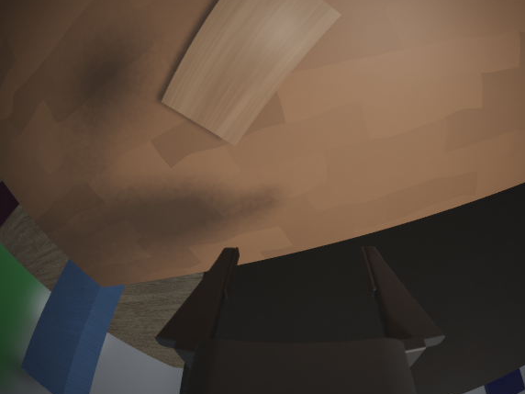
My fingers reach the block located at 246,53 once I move 31mm left, 99mm up and 53mm forward.
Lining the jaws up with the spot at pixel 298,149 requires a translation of 0mm left and 23mm up.
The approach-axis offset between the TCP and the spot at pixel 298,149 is 99mm.
